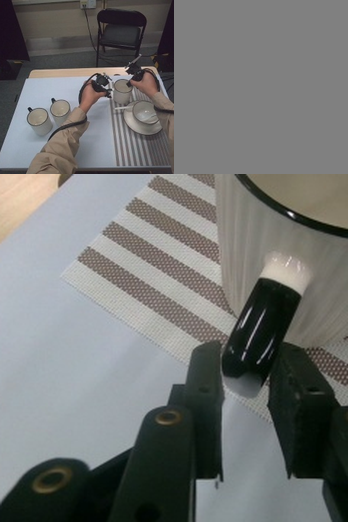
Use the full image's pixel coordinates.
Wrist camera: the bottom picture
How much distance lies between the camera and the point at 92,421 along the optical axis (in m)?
0.168

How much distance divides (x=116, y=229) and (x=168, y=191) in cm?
4.3

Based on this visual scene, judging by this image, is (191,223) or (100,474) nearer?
(100,474)

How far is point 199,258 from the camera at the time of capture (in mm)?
188

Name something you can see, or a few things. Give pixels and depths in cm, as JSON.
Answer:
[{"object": "black handle", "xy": [264, 328], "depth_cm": 8.2}]

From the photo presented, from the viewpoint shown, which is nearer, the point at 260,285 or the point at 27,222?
the point at 260,285

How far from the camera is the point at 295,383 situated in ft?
0.255

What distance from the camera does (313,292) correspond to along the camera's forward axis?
0.328 feet

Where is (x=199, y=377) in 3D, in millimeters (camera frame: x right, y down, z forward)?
(7, 8, 85)

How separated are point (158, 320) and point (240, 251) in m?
0.080

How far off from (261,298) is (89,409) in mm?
117

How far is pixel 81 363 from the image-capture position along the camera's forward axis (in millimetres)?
179

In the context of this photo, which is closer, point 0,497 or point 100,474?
point 100,474

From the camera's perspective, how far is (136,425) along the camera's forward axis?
0.163m

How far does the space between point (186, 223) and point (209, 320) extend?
2.67 inches

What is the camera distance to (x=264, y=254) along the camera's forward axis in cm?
9.5

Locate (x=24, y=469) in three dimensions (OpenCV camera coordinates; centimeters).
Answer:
(-7.3, 6.0, 16.5)

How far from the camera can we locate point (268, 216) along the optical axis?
0.081m
